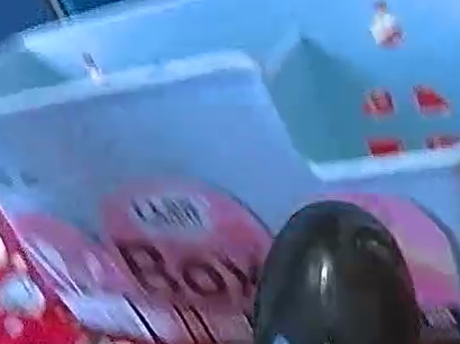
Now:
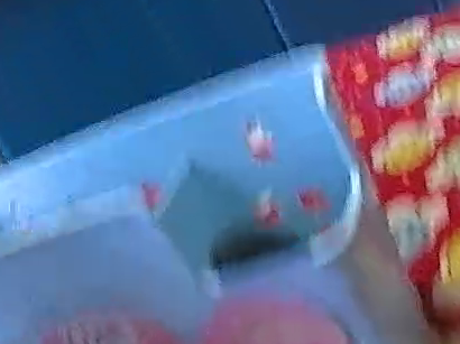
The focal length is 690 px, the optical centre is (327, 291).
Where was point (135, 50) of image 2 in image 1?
out of view
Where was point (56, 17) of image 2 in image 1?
out of view
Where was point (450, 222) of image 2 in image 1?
out of view
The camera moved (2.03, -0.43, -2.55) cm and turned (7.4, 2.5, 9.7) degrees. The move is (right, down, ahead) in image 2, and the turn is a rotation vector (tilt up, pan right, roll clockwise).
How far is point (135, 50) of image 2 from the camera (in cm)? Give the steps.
Same point in image 1: out of view, so can't triangulate
Estimated depth: about 85.9 cm
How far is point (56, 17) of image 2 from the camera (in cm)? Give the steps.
Same point in image 1: out of view, so can't triangulate
Estimated depth: about 76.9 cm
